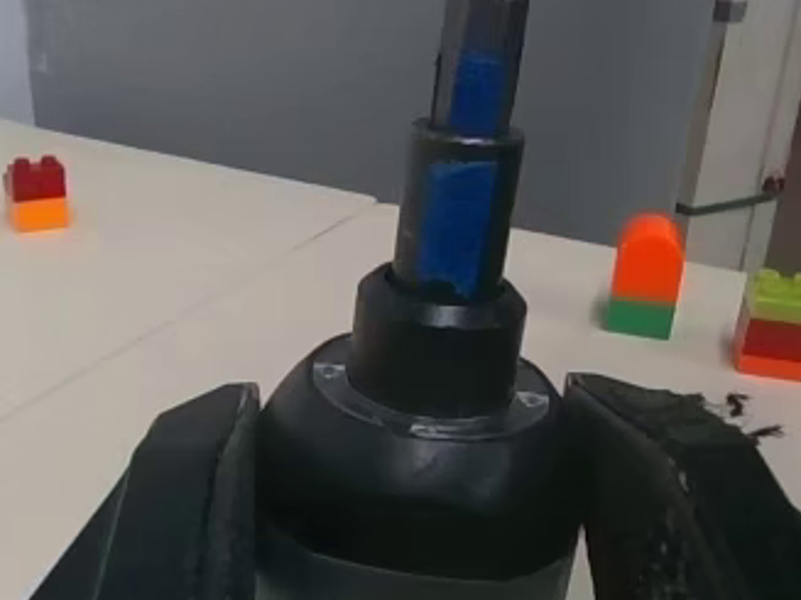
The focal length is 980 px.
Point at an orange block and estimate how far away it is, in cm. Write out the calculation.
Pixel: (652, 258)
Opposite edges: (619, 253), (684, 264)
Apparent span = √((684 − 619)² + (264 − 253)²) = 66 px
Actual span ≈ 3.1 cm
Distance from the camera = focal length × actual span ÷ apparent span = 980 × 3.1 ÷ 66 = 46.0 cm
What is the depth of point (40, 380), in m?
0.425
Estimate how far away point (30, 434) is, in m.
0.383
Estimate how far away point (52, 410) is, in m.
0.402
